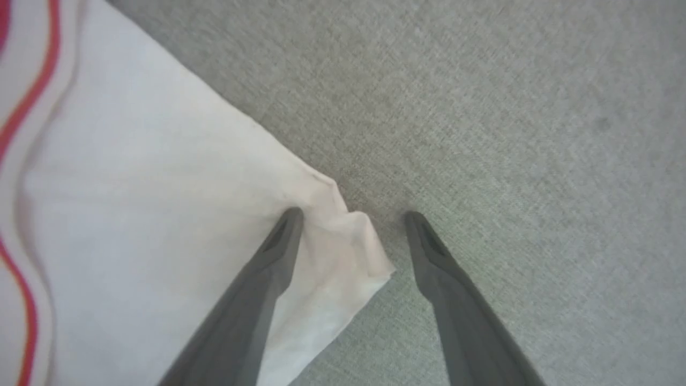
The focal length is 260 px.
In the actual world, the spot at pixel <429, 203> is how far from the spot at pixel <405, 311> (centimetres)? Just the number.
4.5
which one closer to camera, the spot at pixel <514, 305> or the spot at pixel <175, 145>?
spot at pixel <175, 145>
Distance of the spot at pixel <104, 124> from the lens (centimetres)? Just the number.
7.3
Along the viewing direction, how far away is the spot at pixel <429, 203> (centimetres)? Just the number.
9.6
Out of the spot at pixel <405, 311> and the spot at pixel <206, 30>, which is closer in?
spot at pixel <206, 30>
the depth at the spot at pixel <186, 91> (centimetres)? Just the number.
7.5
